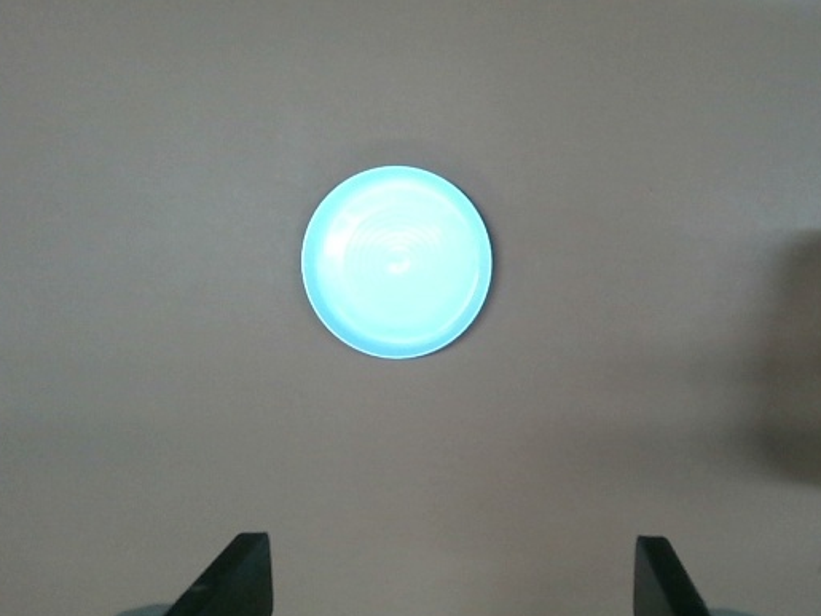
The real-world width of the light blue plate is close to 18.7 centimetres.
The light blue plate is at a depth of 61.0 centimetres.
